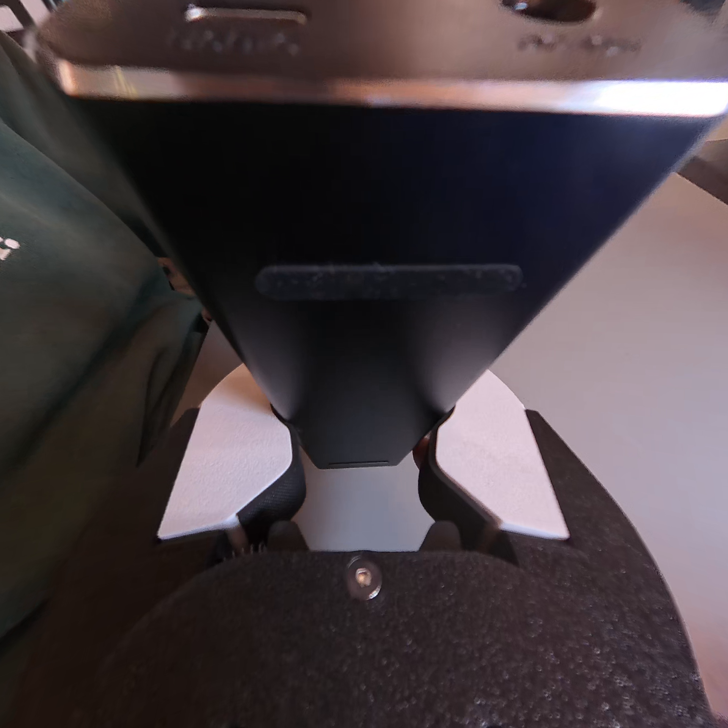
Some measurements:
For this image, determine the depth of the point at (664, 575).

6.0 inches

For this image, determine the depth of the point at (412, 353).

2.3 inches

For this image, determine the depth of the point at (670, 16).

1.1 inches

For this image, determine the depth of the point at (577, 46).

1.1 inches

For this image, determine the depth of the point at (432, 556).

2.1 inches

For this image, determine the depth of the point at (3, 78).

8.6 inches

